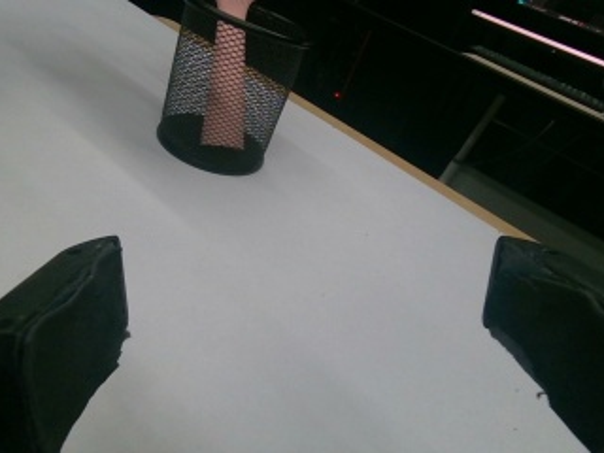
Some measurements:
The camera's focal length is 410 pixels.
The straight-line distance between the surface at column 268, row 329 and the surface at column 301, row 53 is 17 cm.
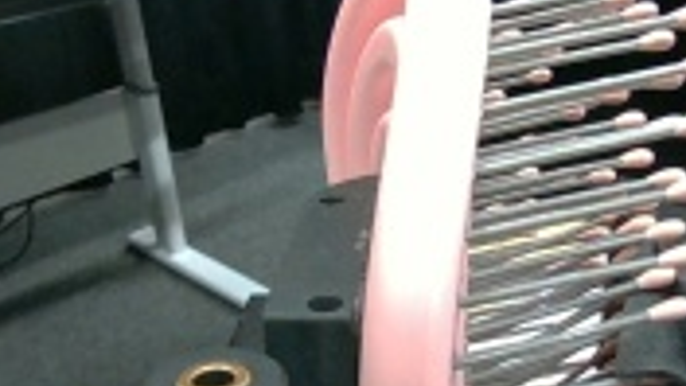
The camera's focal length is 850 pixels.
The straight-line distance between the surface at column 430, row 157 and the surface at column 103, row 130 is 178 cm.
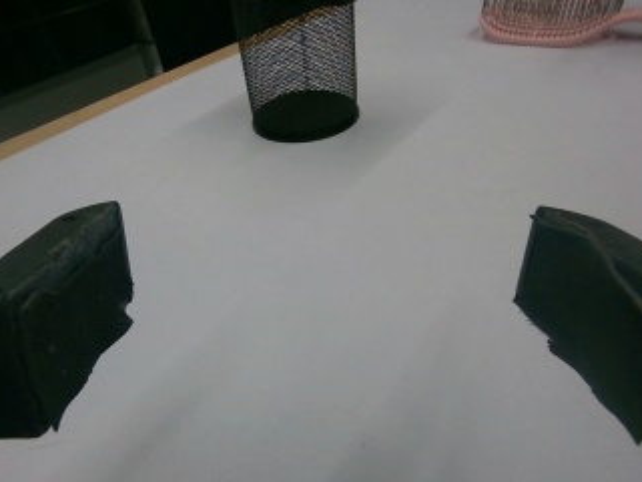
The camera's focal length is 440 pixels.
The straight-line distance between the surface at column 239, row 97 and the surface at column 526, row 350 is 33 cm.
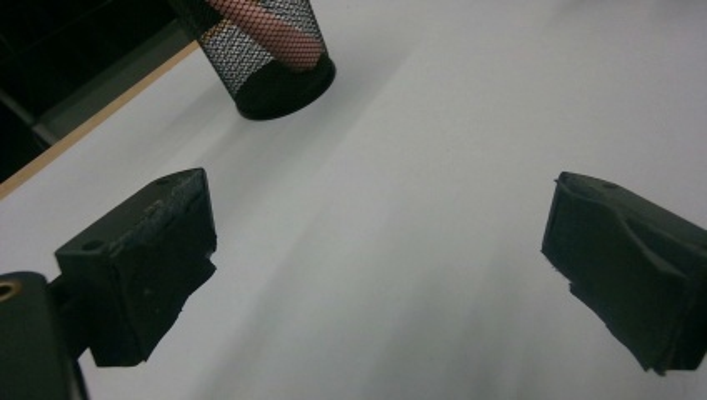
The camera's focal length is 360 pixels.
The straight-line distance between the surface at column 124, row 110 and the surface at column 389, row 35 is 27 cm.
